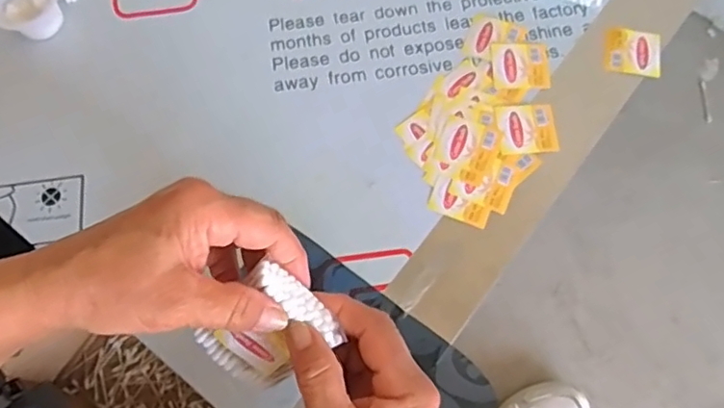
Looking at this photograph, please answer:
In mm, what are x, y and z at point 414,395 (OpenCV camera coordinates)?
(25, 91, 279)

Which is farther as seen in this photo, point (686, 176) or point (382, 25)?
point (686, 176)

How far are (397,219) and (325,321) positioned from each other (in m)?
0.135

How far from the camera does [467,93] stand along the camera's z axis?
449 millimetres

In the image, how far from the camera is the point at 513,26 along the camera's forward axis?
1.533ft

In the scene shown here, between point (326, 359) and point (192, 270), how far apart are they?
76mm

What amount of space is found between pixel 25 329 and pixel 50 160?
0.227 meters

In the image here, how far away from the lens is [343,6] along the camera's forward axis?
0.480 meters

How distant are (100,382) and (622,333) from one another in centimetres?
73.2

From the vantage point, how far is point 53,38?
479 mm

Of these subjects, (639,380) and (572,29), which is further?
(639,380)

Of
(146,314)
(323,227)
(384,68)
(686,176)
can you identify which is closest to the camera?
(146,314)

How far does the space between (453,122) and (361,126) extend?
0.069 meters

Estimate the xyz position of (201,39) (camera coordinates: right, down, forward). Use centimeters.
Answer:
(-13.0, -13.3, 47.7)

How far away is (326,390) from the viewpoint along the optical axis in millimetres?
275

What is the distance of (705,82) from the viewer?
3.110 feet

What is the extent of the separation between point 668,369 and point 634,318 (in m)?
0.081

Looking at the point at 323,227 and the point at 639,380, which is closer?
the point at 323,227

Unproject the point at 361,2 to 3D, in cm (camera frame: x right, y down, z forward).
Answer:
(0.0, -16.5, 48.2)

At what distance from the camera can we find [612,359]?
0.823m

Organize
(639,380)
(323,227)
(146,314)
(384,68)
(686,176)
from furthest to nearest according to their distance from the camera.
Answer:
(686,176) → (639,380) → (384,68) → (323,227) → (146,314)

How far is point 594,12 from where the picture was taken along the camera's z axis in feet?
1.540

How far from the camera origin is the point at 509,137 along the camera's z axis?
0.435 meters
